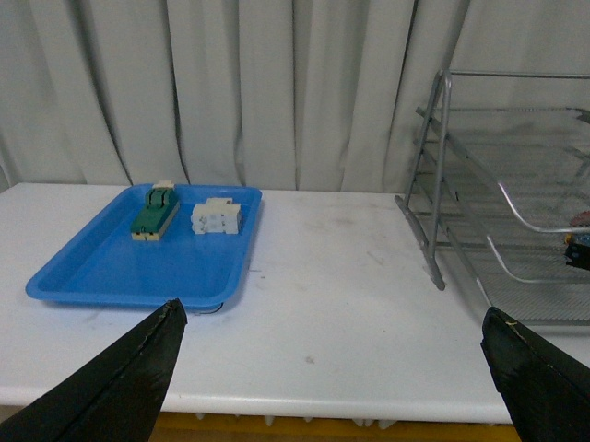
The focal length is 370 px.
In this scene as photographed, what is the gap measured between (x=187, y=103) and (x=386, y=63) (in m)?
0.347

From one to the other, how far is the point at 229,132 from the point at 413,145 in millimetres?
344

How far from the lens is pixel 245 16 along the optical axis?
0.563m

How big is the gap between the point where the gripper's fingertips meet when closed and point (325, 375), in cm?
31.5

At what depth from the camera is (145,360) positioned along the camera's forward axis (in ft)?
0.257

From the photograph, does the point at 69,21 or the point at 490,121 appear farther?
the point at 490,121

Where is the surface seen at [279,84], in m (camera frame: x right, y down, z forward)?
(-0.026, -0.242, 0.624)

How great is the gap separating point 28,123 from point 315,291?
0.633 meters

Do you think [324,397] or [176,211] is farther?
[176,211]

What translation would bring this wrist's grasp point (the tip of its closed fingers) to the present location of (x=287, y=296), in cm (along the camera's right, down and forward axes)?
(-1.9, 7.2, 38.6)

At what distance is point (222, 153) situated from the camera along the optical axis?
0.704m

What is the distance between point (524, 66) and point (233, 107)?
0.491 meters

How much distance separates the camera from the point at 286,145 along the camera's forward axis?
2.274 feet

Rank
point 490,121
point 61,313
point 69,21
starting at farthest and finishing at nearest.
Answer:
point 490,121, point 69,21, point 61,313

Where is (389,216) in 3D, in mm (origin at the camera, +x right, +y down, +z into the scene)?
(174, -18, 679)

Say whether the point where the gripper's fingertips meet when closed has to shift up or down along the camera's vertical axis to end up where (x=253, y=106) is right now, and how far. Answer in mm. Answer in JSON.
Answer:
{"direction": "up", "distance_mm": 233}

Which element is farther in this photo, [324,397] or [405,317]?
[405,317]

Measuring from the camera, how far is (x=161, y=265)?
54.1 centimetres

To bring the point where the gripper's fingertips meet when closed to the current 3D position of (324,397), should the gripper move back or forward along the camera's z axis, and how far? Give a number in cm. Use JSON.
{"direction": "forward", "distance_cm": 26.2}

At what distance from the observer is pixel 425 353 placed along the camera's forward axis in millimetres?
412

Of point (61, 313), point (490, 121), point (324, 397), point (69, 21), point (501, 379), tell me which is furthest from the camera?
point (490, 121)

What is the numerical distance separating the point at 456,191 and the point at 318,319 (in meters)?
0.248

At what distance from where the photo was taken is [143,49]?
60.2 cm

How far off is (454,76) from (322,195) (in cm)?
31.5

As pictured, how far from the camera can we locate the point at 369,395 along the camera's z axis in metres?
0.366

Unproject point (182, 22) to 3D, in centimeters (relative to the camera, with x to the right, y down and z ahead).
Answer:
(-17.7, -32.0, 57.3)

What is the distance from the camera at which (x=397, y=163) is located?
2.340 ft
